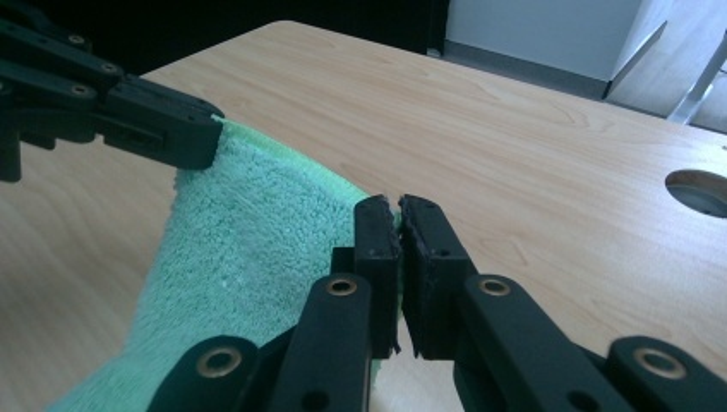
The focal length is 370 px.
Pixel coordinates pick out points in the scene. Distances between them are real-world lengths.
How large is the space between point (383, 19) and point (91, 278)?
1386 mm

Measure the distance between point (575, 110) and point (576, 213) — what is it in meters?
0.14

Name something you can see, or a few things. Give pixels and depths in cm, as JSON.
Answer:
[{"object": "towel", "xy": [249, 232], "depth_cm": 14.0}]

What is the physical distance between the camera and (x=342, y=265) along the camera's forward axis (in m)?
0.09

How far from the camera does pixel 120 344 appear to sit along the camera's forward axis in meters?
0.20

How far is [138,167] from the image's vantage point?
319 mm

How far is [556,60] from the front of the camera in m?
1.55

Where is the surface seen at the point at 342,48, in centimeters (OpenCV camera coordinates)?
(-2.6, -19.9, 47.3)

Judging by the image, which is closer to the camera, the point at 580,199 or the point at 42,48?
the point at 42,48

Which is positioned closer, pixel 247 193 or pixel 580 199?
pixel 247 193

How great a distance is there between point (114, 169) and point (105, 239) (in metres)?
0.09

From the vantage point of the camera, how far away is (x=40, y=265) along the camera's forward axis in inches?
9.73

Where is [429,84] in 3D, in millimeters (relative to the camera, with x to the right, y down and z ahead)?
(70, -126, 389)

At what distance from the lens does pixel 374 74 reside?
41.5 cm

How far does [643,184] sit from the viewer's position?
26.5cm

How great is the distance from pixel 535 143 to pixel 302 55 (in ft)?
0.99

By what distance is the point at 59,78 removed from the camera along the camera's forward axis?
0.13 metres

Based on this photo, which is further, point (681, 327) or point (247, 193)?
point (681, 327)
